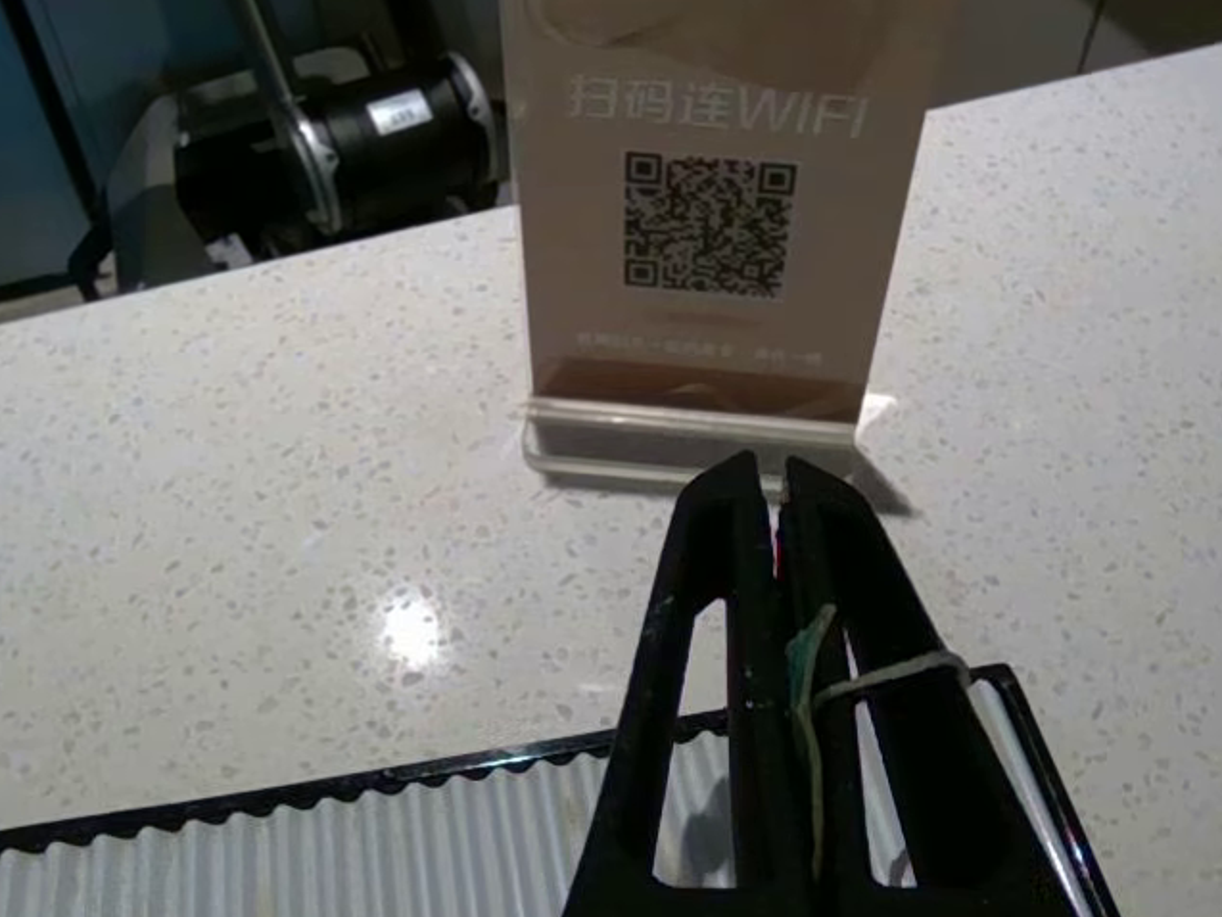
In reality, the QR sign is 43 mm wide.
